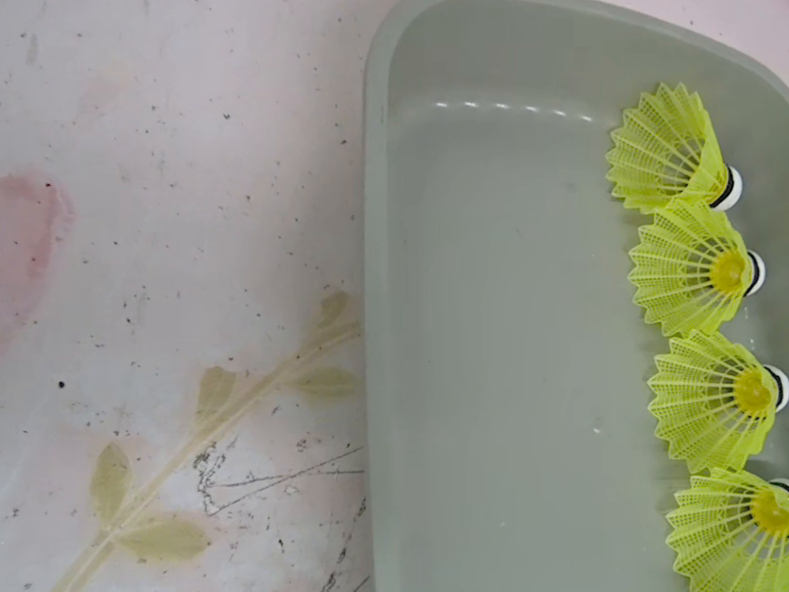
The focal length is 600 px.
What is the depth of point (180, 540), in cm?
21.8
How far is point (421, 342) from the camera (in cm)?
26.8
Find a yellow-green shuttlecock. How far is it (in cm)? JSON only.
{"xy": [698, 273], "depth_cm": 31.7}
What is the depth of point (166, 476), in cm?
22.0
